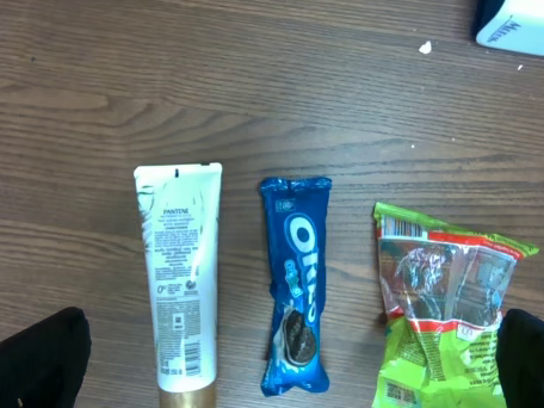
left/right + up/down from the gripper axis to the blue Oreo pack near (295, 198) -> Right: 0.7 cm, down: 7.5 cm.
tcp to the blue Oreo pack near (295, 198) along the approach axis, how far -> Roughly 22.2 cm.
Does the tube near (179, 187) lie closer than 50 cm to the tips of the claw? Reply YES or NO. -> YES
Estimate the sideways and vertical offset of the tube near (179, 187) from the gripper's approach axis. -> Left: 9.5 cm, down: 7.2 cm.
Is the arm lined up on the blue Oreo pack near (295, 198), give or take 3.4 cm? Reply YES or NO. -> NO
